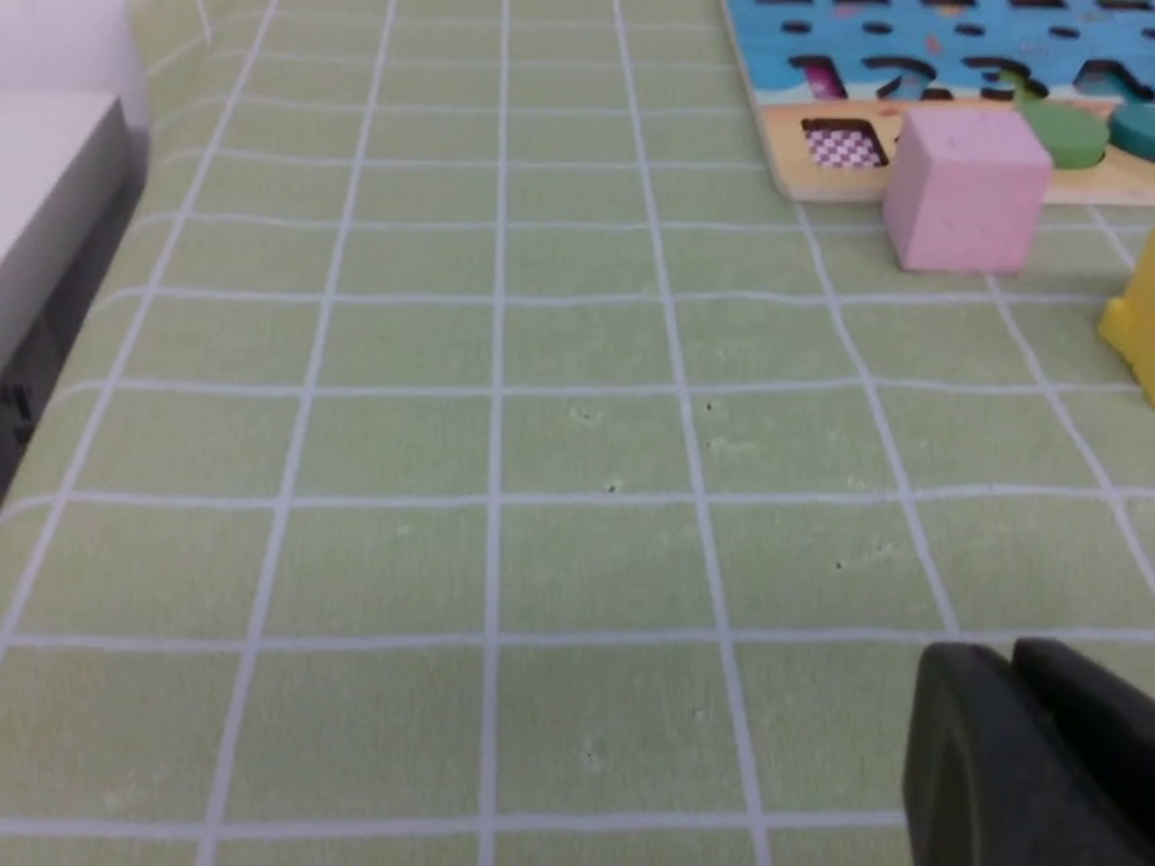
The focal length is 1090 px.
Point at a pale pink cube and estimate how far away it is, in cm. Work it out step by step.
Pixel: (971, 166)
Opposite edges: (963, 272), (971, 110)
Size in pixels = sqrt((971 - 963)**2 + (272 - 110)**2) = 162 px
Physical size ~ 4.8 cm
Depth = focal length * physical size / size in pixels = 1090 * 4.8 / 162 = 32.3 cm
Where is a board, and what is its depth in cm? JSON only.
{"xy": [836, 71], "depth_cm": 43.7}
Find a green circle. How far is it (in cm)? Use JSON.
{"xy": [1069, 130], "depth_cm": 38.5}
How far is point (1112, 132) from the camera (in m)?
0.40
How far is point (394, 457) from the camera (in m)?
0.27
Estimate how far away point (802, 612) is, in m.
0.23
